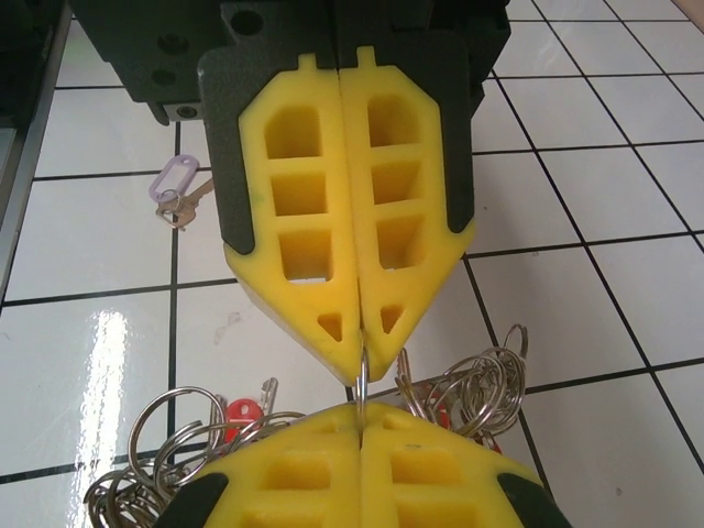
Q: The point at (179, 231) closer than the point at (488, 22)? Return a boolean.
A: False
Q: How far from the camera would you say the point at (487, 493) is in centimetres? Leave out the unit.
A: 6
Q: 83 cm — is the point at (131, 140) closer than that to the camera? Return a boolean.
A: True
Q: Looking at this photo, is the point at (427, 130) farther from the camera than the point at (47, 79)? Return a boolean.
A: False
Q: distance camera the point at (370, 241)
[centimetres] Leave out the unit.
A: 9
